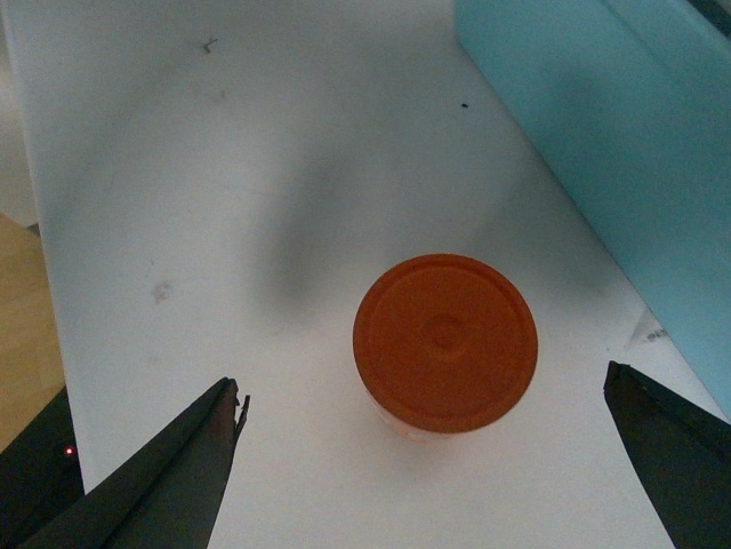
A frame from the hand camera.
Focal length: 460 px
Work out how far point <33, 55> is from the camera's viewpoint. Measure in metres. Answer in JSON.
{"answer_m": 0.271}
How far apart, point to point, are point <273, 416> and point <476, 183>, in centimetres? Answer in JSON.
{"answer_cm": 14.5}
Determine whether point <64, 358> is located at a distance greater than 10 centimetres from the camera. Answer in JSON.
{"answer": true}
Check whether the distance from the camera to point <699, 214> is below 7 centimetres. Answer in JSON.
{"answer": false}
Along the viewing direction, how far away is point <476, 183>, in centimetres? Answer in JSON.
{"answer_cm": 22.5}
